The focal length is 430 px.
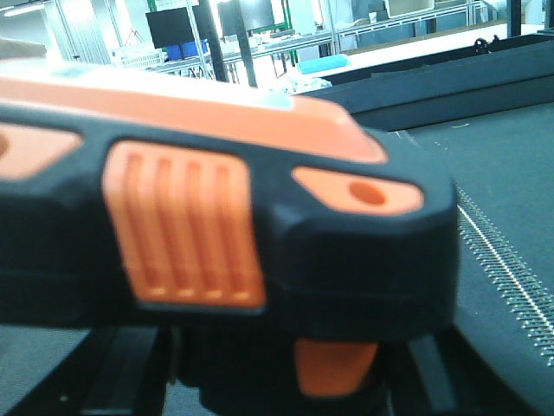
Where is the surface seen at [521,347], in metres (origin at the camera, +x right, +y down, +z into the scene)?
(0.145, 0.090, 0.254)

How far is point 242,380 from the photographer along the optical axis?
87mm

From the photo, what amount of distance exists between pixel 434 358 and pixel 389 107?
0.622 m

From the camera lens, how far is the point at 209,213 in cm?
5.6

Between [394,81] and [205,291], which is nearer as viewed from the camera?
[205,291]

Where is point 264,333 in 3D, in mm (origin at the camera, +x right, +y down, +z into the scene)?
(-2, 27, 82)

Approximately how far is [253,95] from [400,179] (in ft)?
0.099

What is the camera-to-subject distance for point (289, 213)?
0.181 feet

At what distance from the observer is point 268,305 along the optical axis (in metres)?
0.061

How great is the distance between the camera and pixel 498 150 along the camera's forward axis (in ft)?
1.676

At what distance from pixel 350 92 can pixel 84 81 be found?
0.623 metres

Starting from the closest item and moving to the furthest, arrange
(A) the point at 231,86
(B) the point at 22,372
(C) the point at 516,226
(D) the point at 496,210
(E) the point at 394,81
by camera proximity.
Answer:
(A) the point at 231,86, (B) the point at 22,372, (C) the point at 516,226, (D) the point at 496,210, (E) the point at 394,81

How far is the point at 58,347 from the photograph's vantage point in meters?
0.339

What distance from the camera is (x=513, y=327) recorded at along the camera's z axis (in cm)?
25.4

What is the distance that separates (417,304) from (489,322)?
0.248 metres

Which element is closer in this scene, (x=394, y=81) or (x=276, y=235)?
(x=276, y=235)

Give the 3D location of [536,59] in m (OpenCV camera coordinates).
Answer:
(0.373, -0.194, 0.617)

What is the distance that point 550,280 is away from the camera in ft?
0.932

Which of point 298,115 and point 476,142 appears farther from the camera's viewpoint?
point 476,142

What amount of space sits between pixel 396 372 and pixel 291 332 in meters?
0.026

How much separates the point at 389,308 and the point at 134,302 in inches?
1.41

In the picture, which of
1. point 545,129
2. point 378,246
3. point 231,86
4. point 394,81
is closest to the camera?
point 378,246

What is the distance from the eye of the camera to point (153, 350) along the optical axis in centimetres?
8.5
